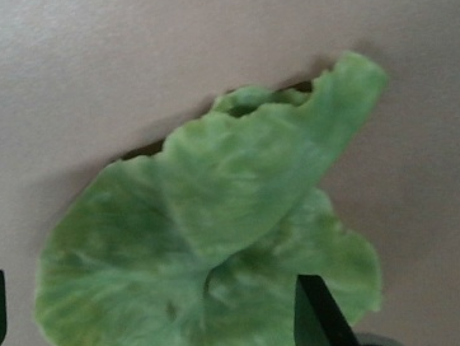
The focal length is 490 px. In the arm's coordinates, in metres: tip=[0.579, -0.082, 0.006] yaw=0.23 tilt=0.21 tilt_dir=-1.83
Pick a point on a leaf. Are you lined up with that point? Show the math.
Leaf: pixel (216, 274)
Going straight down, the gripper lands at: (153, 286)
Gap right in the image ≈ 0.022 m
Gap up in the image ≈ 0.004 m
Image right, in the arm's axes = (cos(yaw), sin(yaw)) = (cos(0.23), sin(0.23)) = (0.974, 0.228)
Image up, in the arm's axes = (-sin(yaw), cos(yaw)) = (-0.228, 0.974)
Move = gap right × image right + gap up × image up = 0.022 × (0.974, 0.228) + 0.004 × (-0.228, 0.974) = (0.021, 0.009) m
New position = tip + move = (0.579, -0.082) + (0.021, 0.009) = (0.600, -0.073) m
Length of the move = √(0.021² + 0.009²) = 0.023 m
Lined up (within 0.02 m)? 0.023 ≥ 0.02, so no
